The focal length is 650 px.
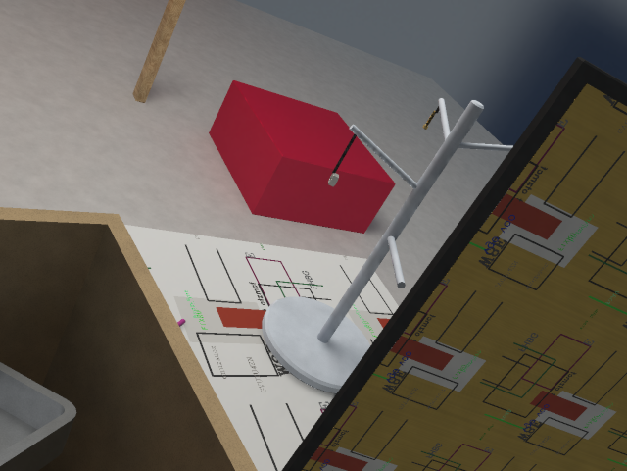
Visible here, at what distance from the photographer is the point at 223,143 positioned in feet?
9.188

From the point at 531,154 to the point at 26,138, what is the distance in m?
2.181

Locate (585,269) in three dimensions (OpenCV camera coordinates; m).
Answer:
(0.166, 0.021, 0.391)

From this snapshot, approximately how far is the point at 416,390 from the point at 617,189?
0.601ft

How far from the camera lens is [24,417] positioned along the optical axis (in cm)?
40.7

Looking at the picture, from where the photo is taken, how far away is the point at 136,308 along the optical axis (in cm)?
41.0

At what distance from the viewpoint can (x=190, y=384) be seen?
0.363 m

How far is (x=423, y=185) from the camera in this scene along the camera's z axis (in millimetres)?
699

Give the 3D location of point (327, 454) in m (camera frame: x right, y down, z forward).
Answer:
(0.010, 0.159, 0.470)

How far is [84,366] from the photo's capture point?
463 mm

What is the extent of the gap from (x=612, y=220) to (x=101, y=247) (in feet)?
1.083

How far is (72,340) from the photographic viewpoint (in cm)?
47.8

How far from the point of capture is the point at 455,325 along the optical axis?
0.410 meters

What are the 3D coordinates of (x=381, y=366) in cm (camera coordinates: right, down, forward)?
(4.5, 8.7, 42.7)

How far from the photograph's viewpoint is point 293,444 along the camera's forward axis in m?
0.670
